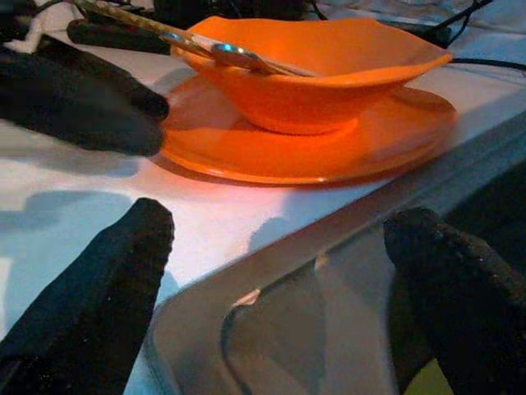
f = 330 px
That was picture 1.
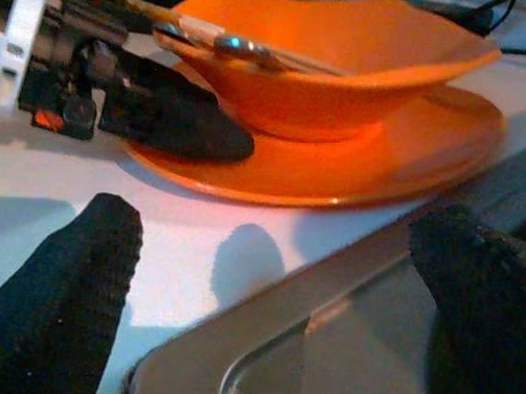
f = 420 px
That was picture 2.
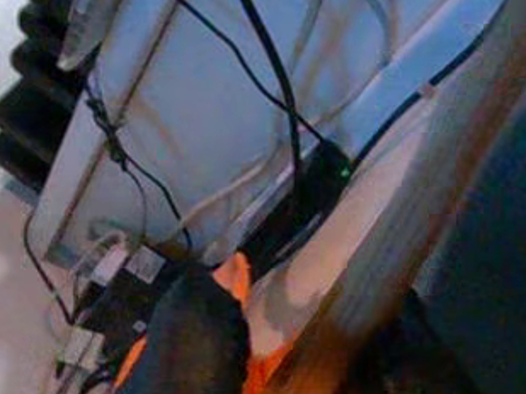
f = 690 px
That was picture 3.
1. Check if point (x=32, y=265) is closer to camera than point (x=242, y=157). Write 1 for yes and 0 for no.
0
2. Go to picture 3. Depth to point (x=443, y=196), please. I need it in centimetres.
It's about 8.1 centimeters away.
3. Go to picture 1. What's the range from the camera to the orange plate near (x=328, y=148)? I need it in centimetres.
I'd estimate 22.6 centimeters.
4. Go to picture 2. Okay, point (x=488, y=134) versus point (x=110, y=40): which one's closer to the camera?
Pretty sure it's point (x=110, y=40).
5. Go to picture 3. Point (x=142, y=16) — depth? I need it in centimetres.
55.8 centimeters or so.
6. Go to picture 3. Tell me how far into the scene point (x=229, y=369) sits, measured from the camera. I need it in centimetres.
About 7.4 centimeters from the camera.
